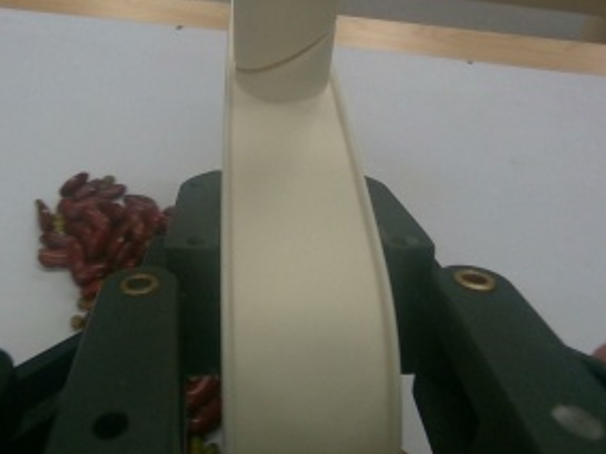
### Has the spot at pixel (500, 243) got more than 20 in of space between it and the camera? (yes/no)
no

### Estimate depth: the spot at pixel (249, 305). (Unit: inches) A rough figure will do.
Close to 3 in.

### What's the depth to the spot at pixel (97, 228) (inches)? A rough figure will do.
About 7 in.

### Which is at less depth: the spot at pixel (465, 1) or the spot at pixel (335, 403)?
Closer: the spot at pixel (335, 403)

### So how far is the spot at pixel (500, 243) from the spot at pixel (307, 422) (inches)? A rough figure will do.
About 7 in, straight-line.

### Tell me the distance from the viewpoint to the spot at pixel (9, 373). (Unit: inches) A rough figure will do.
Roughly 2 in from the viewpoint.

